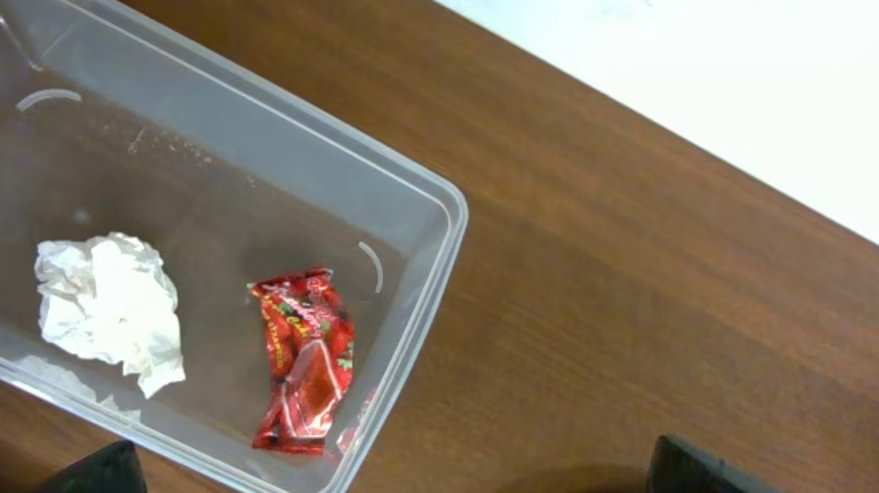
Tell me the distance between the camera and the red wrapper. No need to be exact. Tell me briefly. Close to 13 in.
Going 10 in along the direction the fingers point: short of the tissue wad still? no
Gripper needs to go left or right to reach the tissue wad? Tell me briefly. Left, no doubt.
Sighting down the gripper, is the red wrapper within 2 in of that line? no
